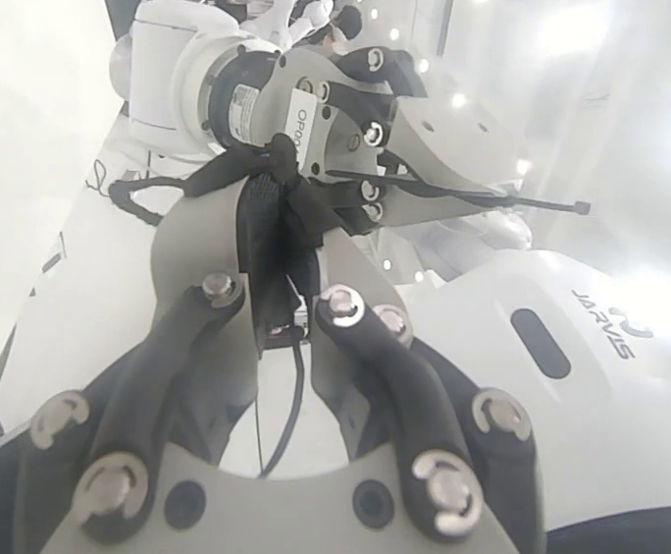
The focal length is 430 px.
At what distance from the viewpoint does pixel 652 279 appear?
4187 millimetres

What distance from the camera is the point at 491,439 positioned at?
0.080 metres

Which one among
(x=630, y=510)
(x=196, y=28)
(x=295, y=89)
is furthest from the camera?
(x=630, y=510)

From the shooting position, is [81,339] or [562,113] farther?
[562,113]

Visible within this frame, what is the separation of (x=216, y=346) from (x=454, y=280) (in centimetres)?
46.8

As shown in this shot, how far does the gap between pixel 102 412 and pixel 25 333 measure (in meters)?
1.839

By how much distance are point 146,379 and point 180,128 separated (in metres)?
0.222

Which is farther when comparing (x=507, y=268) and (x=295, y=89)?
(x=507, y=268)

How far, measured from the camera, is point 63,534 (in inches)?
2.44

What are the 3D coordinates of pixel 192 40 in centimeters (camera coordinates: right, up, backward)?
(-8.6, 14.3, -23.3)

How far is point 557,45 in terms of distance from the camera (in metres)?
4.181

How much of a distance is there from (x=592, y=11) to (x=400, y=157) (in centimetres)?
494.0

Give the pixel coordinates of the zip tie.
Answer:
(550, 205)

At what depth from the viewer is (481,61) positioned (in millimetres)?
5046

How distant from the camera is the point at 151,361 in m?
0.080

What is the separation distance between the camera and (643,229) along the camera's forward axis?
412.0cm

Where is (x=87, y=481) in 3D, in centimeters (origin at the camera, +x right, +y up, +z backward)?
(-3.5, -2.7, -6.4)

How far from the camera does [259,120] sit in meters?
0.208
